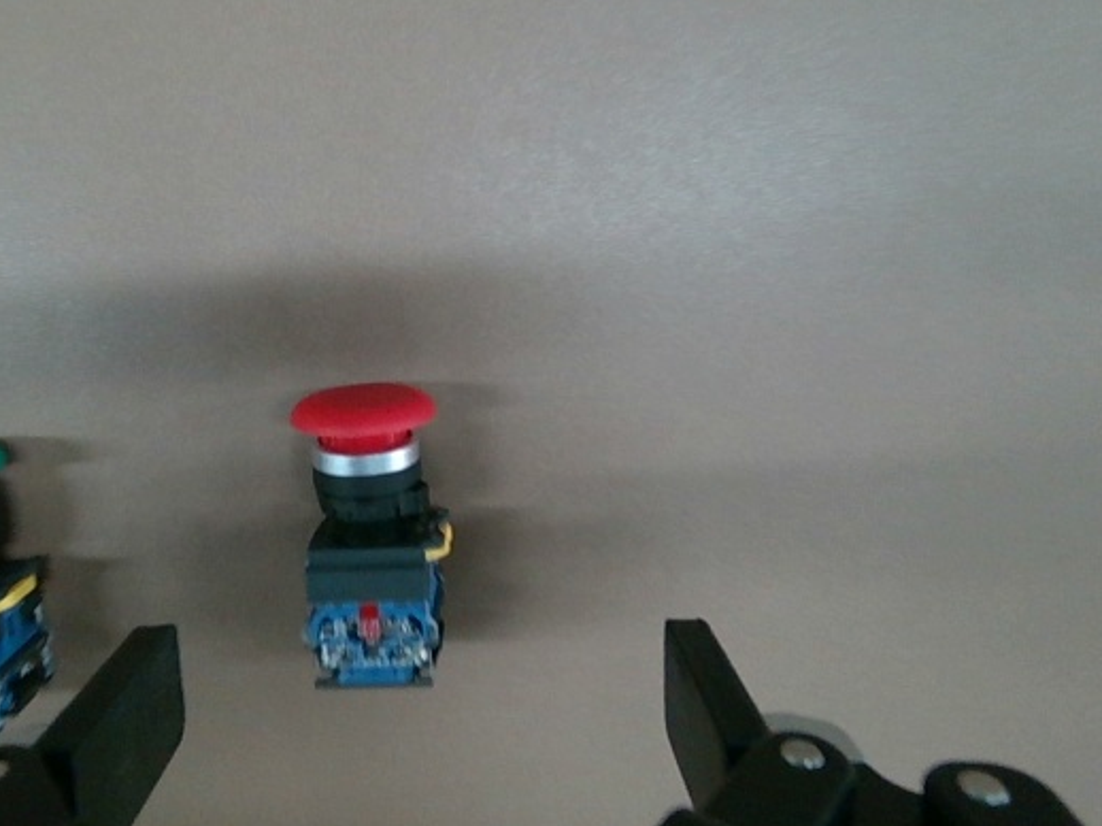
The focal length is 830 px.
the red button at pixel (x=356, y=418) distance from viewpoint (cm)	21.6
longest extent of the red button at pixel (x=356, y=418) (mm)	38
